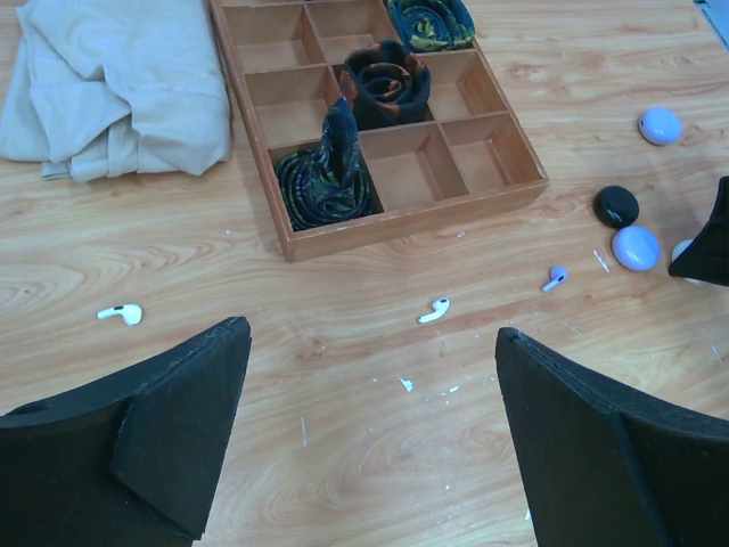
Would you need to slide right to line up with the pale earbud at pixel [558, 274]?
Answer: Yes
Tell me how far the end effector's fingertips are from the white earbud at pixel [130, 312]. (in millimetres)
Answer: 274 millimetres
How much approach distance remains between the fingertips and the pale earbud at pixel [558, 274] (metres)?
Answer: 0.21 metres
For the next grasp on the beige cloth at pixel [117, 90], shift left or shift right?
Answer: Left
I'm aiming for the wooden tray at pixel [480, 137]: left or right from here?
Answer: Right
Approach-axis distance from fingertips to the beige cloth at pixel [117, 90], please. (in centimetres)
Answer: 25 centimetres
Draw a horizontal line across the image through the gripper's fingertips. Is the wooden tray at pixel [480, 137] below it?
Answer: No
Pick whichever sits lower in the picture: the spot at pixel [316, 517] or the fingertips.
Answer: The spot at pixel [316, 517]
